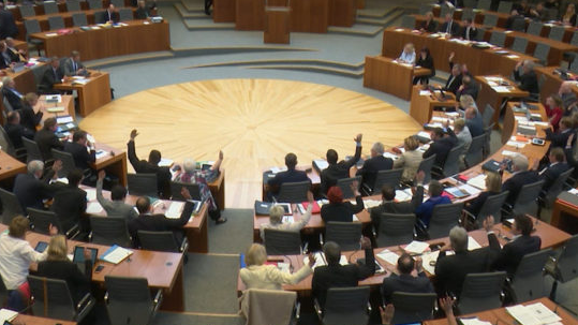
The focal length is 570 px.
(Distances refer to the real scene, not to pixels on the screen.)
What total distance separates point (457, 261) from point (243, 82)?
35.8 feet

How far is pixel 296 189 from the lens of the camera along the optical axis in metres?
8.63

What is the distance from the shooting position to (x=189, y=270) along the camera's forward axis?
7.88 m

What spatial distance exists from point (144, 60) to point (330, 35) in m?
6.57

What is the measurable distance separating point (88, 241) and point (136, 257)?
5.50 feet

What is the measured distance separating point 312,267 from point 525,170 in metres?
4.00

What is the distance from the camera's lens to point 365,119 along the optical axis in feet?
45.7

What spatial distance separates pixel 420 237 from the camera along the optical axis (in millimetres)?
8201

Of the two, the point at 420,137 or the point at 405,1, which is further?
the point at 405,1

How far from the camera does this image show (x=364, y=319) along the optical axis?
6228 millimetres

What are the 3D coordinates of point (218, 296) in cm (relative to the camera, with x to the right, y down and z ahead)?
(-91, 172, 735)

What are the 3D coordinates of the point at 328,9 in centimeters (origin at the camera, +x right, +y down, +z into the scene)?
(140, -546, 2025)

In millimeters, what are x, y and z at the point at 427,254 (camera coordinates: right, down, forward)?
(1666, 1111, 7014)

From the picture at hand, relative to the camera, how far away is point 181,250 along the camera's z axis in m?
7.44

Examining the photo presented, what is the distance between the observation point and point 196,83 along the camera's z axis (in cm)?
1605

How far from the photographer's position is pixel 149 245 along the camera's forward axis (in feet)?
23.3

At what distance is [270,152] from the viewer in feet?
39.7

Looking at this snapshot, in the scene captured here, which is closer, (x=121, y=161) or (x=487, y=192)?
(x=487, y=192)

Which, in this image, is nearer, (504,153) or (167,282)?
(167,282)

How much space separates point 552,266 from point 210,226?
16.1 feet

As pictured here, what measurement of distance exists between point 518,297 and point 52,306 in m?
5.19

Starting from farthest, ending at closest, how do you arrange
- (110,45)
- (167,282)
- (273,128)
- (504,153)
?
(110,45) → (273,128) → (504,153) → (167,282)

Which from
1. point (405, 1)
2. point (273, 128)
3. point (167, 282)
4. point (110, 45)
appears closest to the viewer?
point (167, 282)
